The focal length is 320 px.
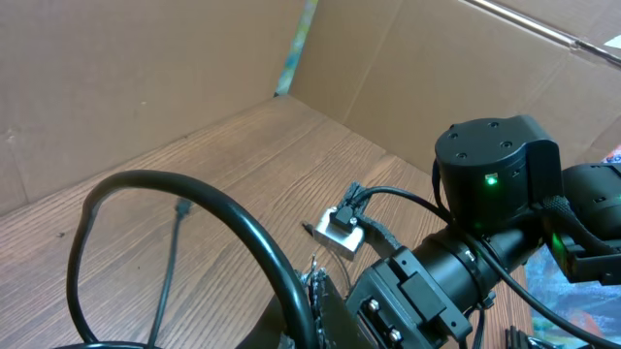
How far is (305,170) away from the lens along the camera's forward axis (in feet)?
2.444

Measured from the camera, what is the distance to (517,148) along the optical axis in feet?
0.635

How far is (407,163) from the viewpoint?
3.090 ft

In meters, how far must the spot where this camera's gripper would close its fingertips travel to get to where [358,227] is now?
0.168

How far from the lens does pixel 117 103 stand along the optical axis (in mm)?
497

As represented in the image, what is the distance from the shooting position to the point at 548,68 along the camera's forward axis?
693 mm

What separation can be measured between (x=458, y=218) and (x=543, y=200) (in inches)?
2.20

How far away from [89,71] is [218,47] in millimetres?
261

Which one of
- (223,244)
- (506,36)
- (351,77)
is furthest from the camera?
(351,77)

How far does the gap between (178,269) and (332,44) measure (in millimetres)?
717

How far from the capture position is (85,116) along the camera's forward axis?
0.462m

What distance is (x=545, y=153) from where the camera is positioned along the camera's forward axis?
0.196 m

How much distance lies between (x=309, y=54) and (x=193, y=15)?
0.461 metres

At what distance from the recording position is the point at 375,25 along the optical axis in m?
0.819

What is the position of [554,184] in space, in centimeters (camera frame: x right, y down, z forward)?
(16.2, 0.6, 20.8)

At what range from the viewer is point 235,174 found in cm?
65.1

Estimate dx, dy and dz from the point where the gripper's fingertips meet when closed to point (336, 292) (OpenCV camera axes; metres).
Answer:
(0.007, -0.005, -0.018)

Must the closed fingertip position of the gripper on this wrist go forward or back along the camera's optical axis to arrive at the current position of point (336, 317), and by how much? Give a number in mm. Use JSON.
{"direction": "back", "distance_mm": 31}

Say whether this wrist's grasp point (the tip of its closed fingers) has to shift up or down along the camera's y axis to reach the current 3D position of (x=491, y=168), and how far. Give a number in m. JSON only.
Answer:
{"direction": "up", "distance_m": 0.038}

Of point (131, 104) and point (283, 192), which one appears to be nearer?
point (131, 104)

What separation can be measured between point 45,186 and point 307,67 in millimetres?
716

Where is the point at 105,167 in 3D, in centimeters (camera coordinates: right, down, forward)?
(-35.8, -1.4, 54.3)

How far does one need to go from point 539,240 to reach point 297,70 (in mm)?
862

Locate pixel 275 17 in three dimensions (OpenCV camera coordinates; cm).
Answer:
(-8.7, -37.4, 74.7)

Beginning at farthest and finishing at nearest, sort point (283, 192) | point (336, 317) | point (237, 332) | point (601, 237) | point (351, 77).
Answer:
1. point (351, 77)
2. point (283, 192)
3. point (237, 332)
4. point (601, 237)
5. point (336, 317)

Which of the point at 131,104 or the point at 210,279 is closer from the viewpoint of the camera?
the point at 210,279

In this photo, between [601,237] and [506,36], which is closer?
[601,237]
